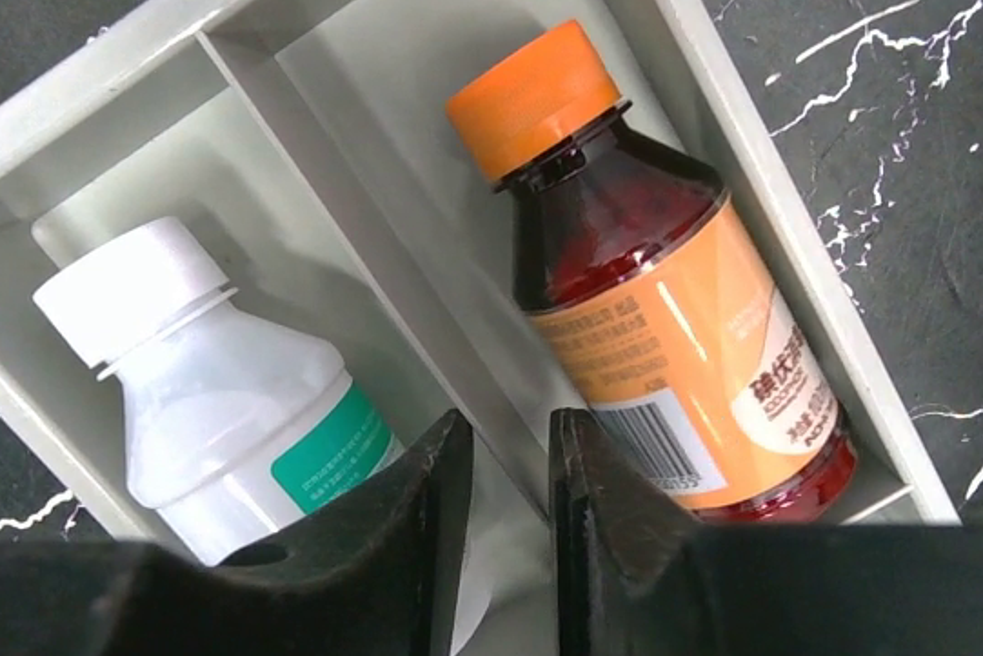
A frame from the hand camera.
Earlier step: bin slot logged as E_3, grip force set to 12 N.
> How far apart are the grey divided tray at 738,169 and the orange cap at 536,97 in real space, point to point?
42 mm
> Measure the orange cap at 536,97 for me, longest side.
26 mm
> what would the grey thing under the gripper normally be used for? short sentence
It is used to hold items and keep them in separate compartments.
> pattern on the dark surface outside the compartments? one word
Marbled
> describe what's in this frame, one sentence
Dark gripper jaws are over a grey divided tray holding a white bottle with a green label and a dark red bottle with an orange cap and label.
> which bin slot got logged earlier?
Slot E_3
